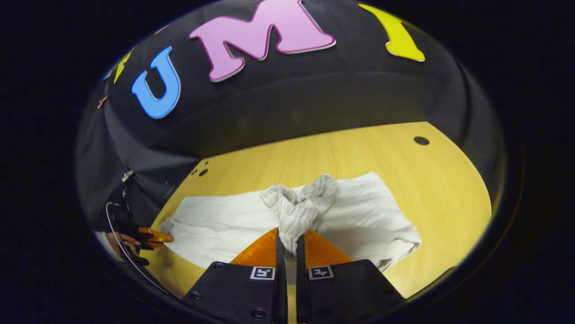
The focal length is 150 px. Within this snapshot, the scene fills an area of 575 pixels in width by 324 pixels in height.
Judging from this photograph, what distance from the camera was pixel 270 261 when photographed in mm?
75

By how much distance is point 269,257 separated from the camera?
0.079 m

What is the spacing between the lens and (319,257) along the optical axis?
0.077 meters

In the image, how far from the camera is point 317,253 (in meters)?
0.083

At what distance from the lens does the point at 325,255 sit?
0.078 meters

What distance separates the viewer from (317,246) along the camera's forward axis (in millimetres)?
92
